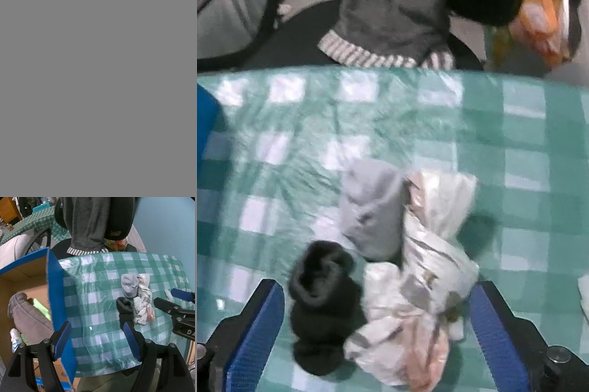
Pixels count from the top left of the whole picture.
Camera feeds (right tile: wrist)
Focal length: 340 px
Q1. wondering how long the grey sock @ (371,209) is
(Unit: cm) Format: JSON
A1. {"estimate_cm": 6.7}

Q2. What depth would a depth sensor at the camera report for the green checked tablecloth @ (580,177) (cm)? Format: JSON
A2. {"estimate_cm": 22.2}

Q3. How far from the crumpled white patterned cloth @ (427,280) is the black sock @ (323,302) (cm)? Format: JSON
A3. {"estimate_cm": 6.4}

